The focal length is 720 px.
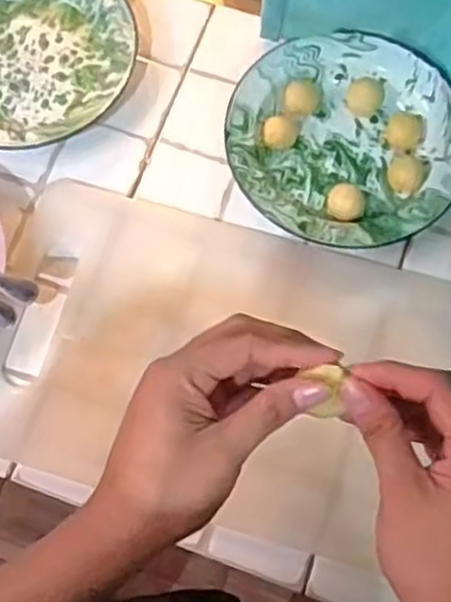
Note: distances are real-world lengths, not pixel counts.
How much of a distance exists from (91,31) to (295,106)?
21.8 centimetres

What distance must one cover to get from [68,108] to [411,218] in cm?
33.3

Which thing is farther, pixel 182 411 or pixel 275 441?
pixel 275 441

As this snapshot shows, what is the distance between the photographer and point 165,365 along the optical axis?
0.377 metres

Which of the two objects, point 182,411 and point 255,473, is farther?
point 255,473

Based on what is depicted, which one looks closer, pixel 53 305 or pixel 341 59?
pixel 53 305

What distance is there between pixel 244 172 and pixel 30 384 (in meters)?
0.261

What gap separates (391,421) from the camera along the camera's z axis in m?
0.373

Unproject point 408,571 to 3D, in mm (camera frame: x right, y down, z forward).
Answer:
(88, 130, 352)

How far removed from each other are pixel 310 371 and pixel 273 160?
0.325m

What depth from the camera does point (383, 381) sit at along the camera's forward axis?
1.229 feet

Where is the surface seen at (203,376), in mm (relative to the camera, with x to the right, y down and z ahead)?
(-12, 39, 371)

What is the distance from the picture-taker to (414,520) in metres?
0.352

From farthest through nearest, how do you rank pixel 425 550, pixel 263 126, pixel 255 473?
pixel 263 126
pixel 255 473
pixel 425 550

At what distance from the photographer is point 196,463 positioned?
363 mm

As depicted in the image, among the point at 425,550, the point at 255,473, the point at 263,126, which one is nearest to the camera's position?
the point at 425,550

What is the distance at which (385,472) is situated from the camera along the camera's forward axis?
0.364m

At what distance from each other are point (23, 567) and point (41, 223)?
0.356 meters

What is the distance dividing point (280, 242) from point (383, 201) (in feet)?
0.343

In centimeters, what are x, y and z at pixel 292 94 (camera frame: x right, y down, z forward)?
(6.3, -19.6, 67.9)

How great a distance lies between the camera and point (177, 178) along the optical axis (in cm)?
66.4

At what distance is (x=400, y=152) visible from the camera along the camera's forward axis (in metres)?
0.668

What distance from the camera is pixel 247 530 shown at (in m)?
0.575
